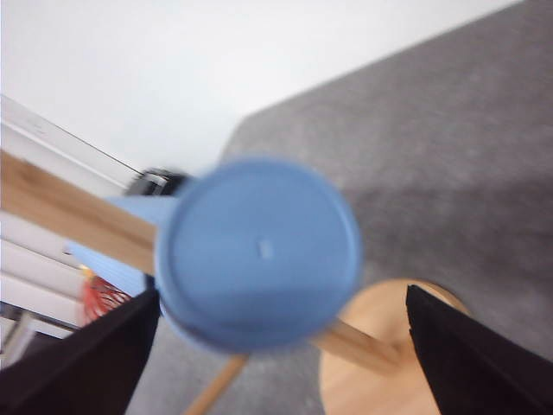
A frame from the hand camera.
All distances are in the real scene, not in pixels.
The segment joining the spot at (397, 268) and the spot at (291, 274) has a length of 0.27 metres.
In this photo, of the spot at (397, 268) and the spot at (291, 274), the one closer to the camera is the spot at (291, 274).
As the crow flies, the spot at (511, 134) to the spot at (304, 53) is 0.41 metres.
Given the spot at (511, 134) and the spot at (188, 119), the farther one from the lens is the spot at (188, 119).
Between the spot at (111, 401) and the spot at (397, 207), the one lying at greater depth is the spot at (397, 207).
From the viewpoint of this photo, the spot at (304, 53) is 0.67 metres away.
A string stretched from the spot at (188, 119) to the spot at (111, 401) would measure 1.14 metres.
